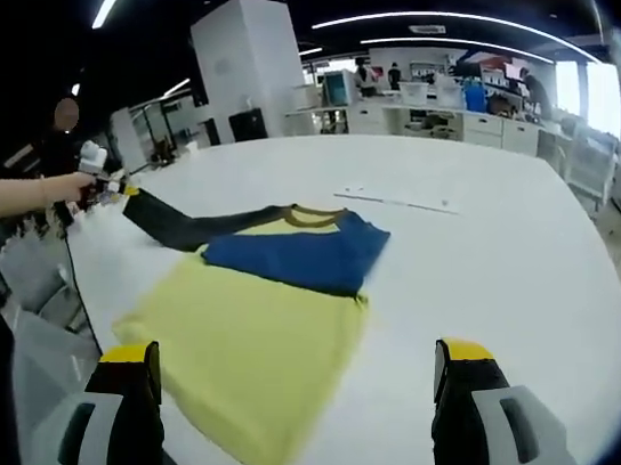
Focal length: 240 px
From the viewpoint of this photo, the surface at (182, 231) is 21.1 inches away.
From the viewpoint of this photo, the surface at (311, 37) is 175.2 inches away.
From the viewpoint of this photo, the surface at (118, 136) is 167.8 inches away.
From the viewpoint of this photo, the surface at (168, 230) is 20.8 inches away.
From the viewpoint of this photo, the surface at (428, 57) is 179.3 inches away.
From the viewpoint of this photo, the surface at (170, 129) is 197.9 inches away.
